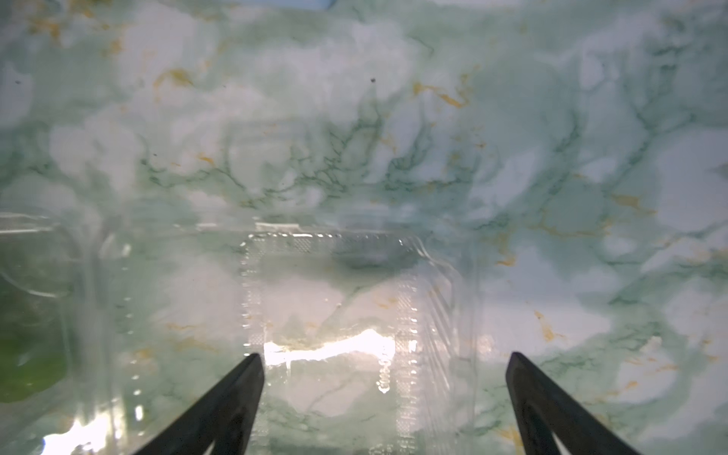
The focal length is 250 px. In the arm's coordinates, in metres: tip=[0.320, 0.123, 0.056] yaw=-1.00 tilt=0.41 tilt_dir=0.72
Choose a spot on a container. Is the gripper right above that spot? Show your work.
Container: pixel (339, 294)
Spot straight below the gripper: (384, 317)
Gap right in the picture ≈ -0.025 m
Gap up in the picture ≈ 0.011 m
Picture right, in the arm's axes = (cos(yaw), sin(yaw)) = (cos(-1.00), sin(-1.00)) = (0.540, -0.841)
Picture up, in the arm's axes = (-sin(yaw), cos(yaw)) = (0.841, 0.540)
Move = gap right × picture right + gap up × picture up = -0.025 × (0.540, -0.841) + 0.011 × (0.841, 0.540) = (-0.004, 0.027) m
New position = tip + move = (0.320, 0.123) + (-0.004, 0.027) = (0.316, 0.150) m
Length of the move = √((-0.004)² + 0.027²) = 0.027 m
Lined up (within 0.02 m)? 0.027 ≥ 0.02, so no
